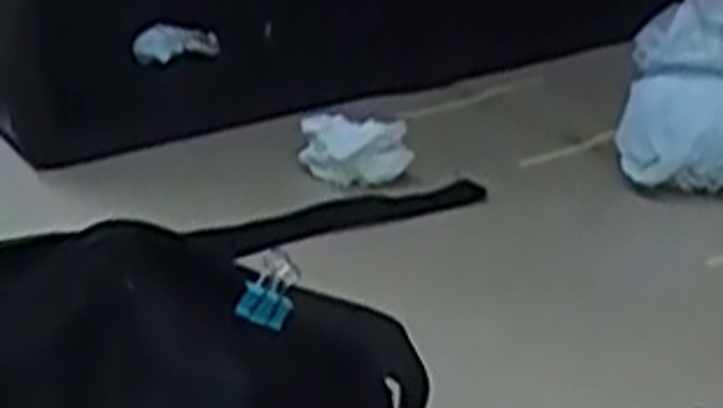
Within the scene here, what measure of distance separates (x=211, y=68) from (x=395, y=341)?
49.5 centimetres

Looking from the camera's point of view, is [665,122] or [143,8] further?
[143,8]

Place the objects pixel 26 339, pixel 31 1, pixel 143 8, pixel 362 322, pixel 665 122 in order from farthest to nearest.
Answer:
1. pixel 143 8
2. pixel 31 1
3. pixel 665 122
4. pixel 362 322
5. pixel 26 339

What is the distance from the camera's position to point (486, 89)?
953 millimetres

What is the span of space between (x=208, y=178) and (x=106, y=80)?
0.117m

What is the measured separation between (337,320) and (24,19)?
431mm

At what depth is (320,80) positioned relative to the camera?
41.89 inches

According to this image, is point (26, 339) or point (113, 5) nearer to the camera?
point (26, 339)

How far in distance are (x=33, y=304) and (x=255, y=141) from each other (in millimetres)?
467

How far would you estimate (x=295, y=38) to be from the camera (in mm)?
1028

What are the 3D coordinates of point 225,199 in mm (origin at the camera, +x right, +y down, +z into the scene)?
(-95, -3, 934)

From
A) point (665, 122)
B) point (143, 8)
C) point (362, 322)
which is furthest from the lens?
point (143, 8)

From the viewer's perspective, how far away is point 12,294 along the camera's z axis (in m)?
0.460

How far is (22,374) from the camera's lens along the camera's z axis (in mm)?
452

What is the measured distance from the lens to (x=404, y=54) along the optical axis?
1.133m

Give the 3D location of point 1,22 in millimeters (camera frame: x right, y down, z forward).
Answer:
(-225, -114, 839)

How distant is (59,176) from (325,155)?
0.172 metres

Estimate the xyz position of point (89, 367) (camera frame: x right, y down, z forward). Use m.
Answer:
(-0.094, 0.056, 0.463)

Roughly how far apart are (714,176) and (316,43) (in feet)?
1.261

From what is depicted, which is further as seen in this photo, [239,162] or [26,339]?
[239,162]

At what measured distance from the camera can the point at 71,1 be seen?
2.905 ft

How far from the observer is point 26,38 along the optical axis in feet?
2.848

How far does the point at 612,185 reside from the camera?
0.782 meters
